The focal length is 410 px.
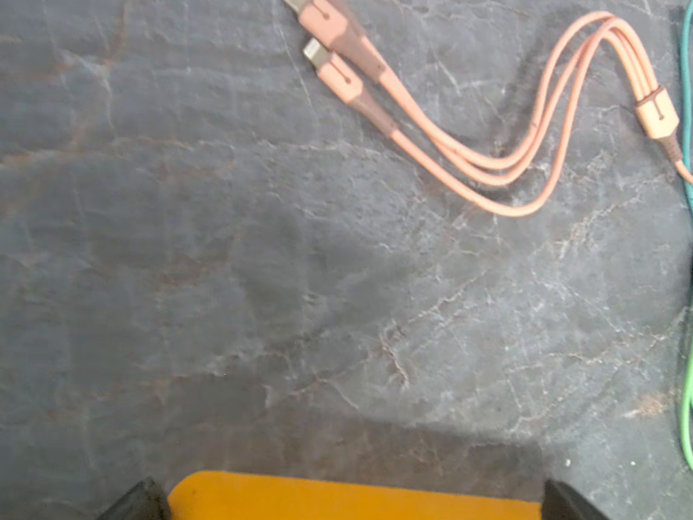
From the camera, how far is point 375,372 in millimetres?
137

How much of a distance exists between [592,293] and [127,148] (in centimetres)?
19.6

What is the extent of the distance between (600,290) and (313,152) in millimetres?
151

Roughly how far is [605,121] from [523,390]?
137 millimetres

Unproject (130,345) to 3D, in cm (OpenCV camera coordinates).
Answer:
(-5.6, 2.1, 10.7)

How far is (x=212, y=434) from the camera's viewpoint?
0.113 meters

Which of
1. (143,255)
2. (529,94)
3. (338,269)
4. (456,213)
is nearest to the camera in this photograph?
(143,255)

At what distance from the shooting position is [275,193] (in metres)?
0.128

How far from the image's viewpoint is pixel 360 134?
142mm

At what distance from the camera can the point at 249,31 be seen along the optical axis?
5.07 inches

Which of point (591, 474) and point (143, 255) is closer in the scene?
point (143, 255)

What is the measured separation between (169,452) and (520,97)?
0.603ft

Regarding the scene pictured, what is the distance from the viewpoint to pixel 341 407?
130 millimetres

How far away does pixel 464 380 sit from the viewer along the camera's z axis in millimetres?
152

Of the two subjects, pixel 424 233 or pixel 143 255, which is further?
pixel 424 233

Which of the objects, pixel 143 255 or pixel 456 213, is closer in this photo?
pixel 143 255

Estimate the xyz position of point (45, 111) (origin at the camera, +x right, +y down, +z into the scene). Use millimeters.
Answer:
(-76, -35, 104)

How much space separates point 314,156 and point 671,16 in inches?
10.08

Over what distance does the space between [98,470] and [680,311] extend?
0.274 metres

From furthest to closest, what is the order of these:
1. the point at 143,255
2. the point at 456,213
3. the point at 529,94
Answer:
the point at 529,94, the point at 456,213, the point at 143,255

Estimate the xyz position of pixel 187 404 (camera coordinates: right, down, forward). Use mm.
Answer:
(-43, 37, 111)

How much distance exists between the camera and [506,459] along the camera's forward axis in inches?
6.19

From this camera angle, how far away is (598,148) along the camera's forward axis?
20.0 cm
